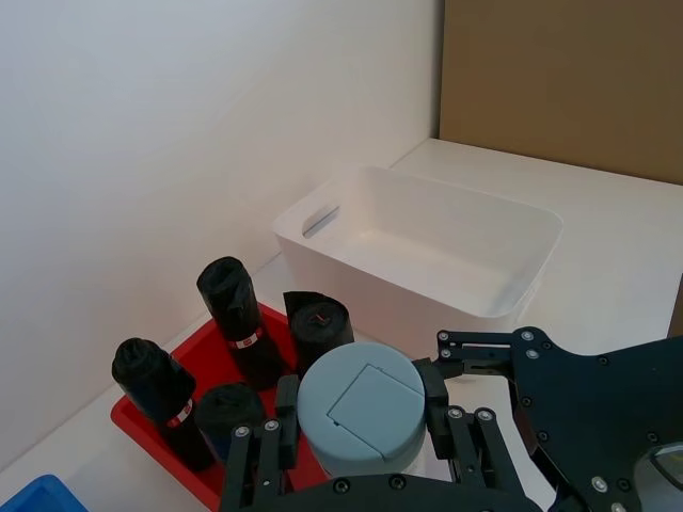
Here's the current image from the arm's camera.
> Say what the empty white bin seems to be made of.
Plastic
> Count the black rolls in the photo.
Four
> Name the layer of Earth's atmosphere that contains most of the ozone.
The stratosphere
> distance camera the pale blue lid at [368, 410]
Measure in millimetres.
161mm, roughly.
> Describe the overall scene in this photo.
A black robotic gripper holds a round container with a pale blue-grey top over a white surface. Beneath and beside it is a red tray with dark rolls in it, and an empty white bin stands behind. A white wall is on the left, a brown panel is at the back, and part of a blue object shows in the lower left corner.
